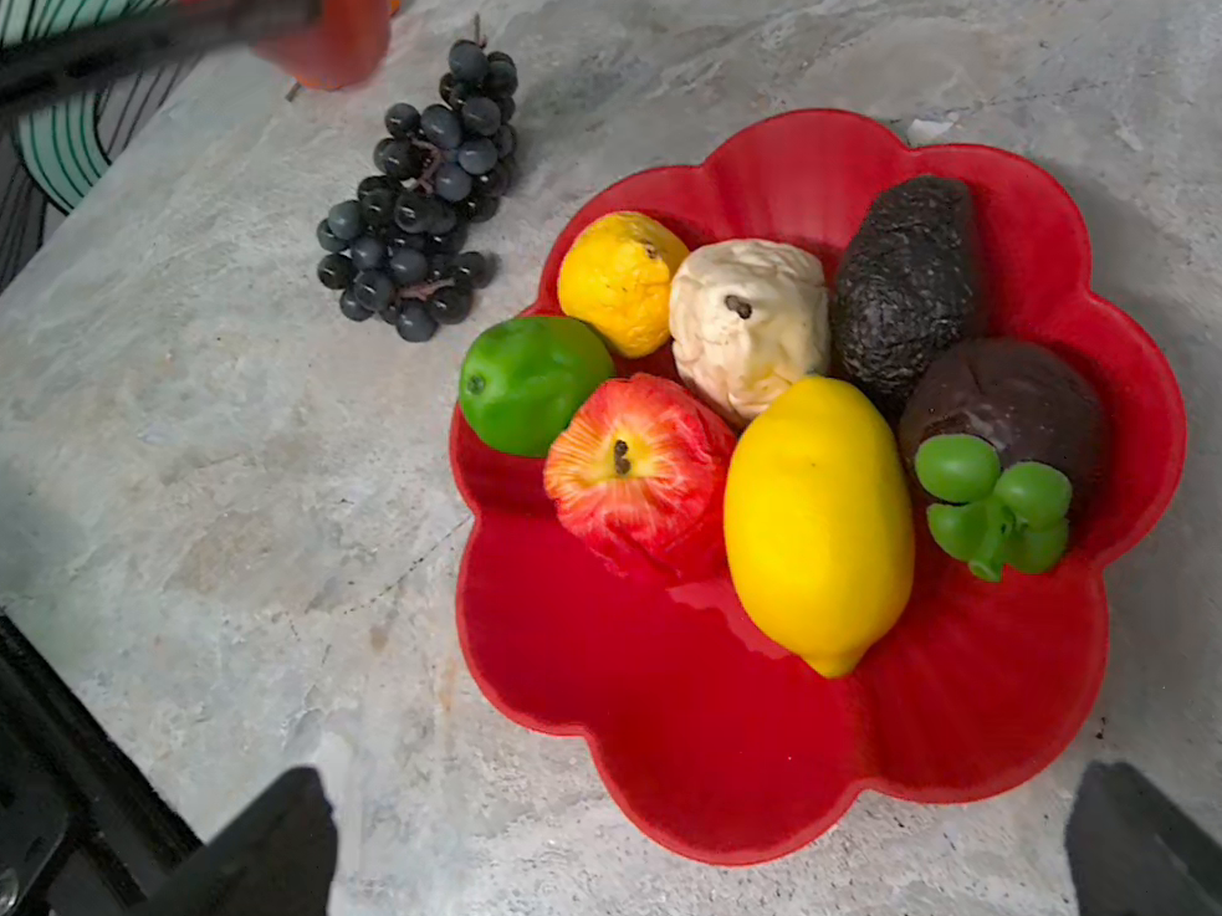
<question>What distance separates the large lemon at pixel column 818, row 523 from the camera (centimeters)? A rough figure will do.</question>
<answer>Looks like 26 centimeters.</answer>
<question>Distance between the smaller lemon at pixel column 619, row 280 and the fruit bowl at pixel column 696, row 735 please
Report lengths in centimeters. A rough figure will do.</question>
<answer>Just about 15 centimeters.</answer>
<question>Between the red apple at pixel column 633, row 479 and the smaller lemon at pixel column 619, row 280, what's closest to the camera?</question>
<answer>Closer: the red apple</answer>
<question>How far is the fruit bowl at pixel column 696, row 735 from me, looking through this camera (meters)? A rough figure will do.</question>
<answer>It's about 0.27 meters away.</answer>
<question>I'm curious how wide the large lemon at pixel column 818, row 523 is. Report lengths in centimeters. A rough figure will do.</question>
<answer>My estimate is 6 centimeters.</answer>
